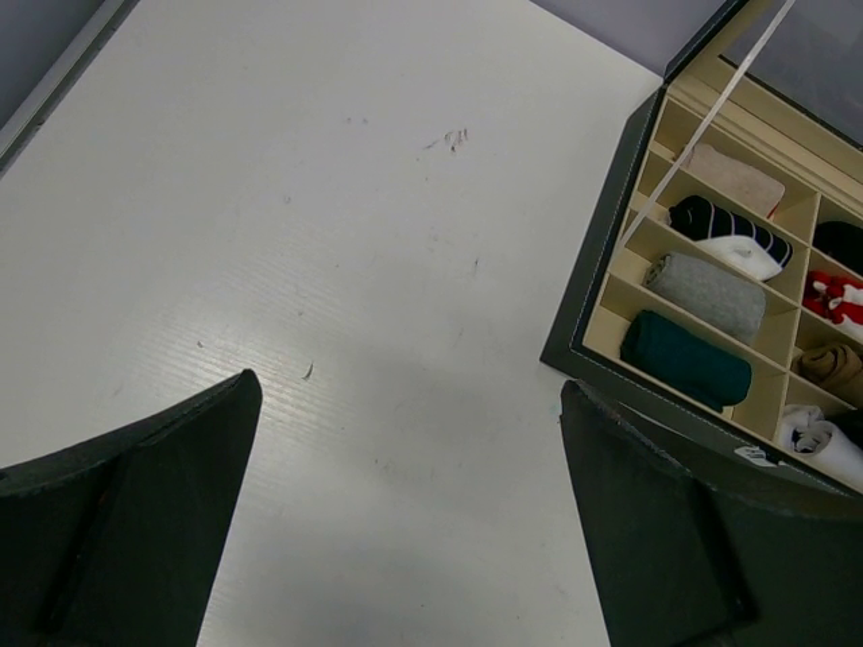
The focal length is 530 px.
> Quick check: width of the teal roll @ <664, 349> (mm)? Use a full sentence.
The estimated width of the teal roll @ <664, 349> is 41 millimetres.
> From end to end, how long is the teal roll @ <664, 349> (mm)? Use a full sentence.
Tip to tip, the teal roll @ <664, 349> measures about 94 millimetres.
